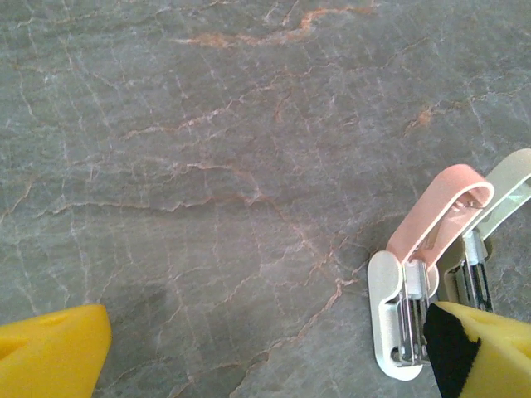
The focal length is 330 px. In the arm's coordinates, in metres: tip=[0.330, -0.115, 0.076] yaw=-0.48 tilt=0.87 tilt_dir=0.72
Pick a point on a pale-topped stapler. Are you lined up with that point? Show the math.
Pale-topped stapler: at (514, 177)
Where the gripper would land if lowered vertically: (212, 319)
Offset right in the picture ≈ 0.134 m
Offset up in the picture ≈ 0.064 m
Picture right, in the arm's axes = (cos(yaw), sin(yaw)) = (cos(-0.48), sin(-0.48)) = (0.887, -0.462)
Picture up, in the arm's axes = (-sin(yaw), cos(yaw)) = (0.462, 0.887)
Move = offset right × picture right + offset up × picture up = 0.134 × (0.887, -0.462) + 0.064 × (0.462, 0.887) = (0.148, -0.005) m
Target = tip + move = (0.330, -0.115) + (0.148, -0.005) = (0.478, -0.120) m
Distance to move = √(0.148² + (-0.005)²) = 0.148 m
Lined up (within 0.02 m)? 0.148 ≥ 0.02, so no
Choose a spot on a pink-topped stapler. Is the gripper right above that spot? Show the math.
Pink-topped stapler: at (436, 220)
Where the gripper would land if lowered vertically: (212, 319)
Offset right in the picture ≈ 0.091 m
Offset up in the picture ≈ 0.043 m
Picture right, in the arm's axes = (cos(yaw), sin(yaw)) = (cos(-0.48), sin(-0.48)) = (0.887, -0.462)
Picture up, in the arm's axes = (-sin(yaw), cos(yaw)) = (0.462, 0.887)
Move = offset right × picture right + offset up × picture up = 0.091 × (0.887, -0.462) + 0.043 × (0.462, 0.887) = (0.101, -0.004) m
Target = tip + move = (0.330, -0.115) + (0.101, -0.004) = (0.431, -0.119) m
Distance to move = √(0.101² + (-0.004)²) = 0.101 m
Lined up (within 0.02 m)? 0.101 ≥ 0.02, so no
